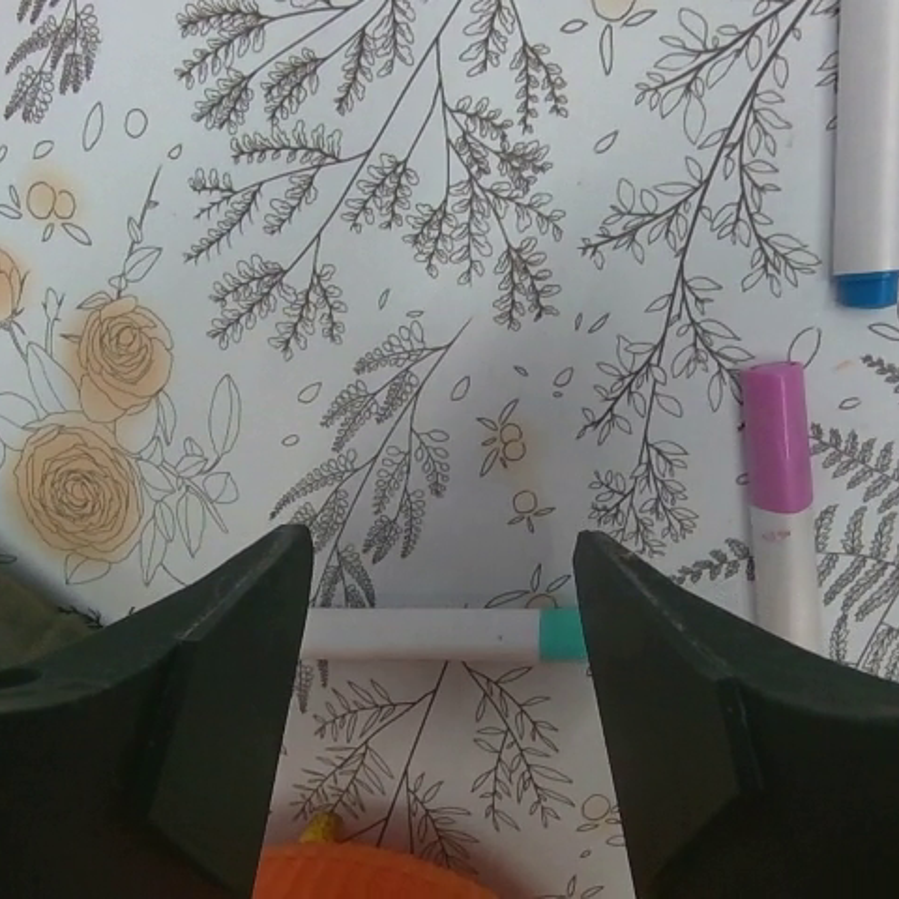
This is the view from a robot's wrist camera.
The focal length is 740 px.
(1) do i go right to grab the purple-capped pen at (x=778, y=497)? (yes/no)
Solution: Yes.
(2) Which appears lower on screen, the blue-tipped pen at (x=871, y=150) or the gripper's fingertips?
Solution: The gripper's fingertips.
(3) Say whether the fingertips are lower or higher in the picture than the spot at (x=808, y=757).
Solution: Higher.
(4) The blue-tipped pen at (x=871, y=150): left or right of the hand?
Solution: Right.
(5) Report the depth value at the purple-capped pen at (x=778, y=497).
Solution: About 15.3 cm.
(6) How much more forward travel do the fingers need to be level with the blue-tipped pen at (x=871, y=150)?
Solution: About 5.0 cm.
